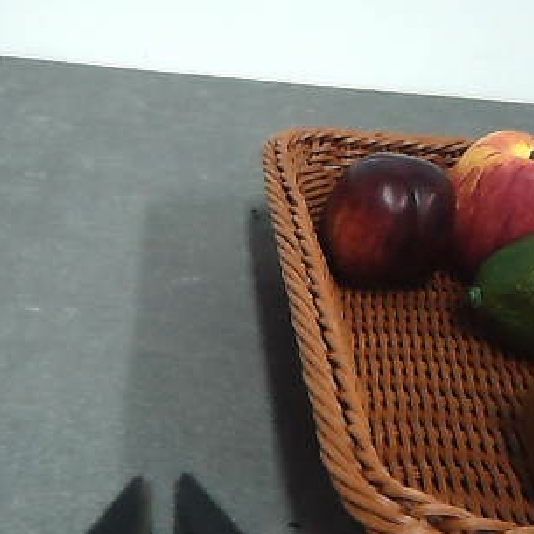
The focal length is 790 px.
| the red fruit located at 389,210 aperture needed | 5.8 centimetres |
